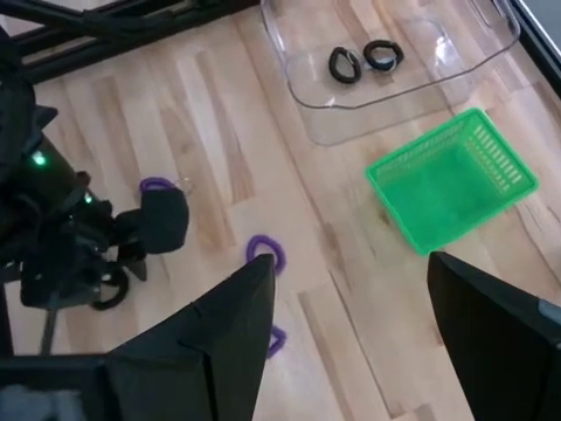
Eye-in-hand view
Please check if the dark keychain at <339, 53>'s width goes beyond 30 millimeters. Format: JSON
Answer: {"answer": true}
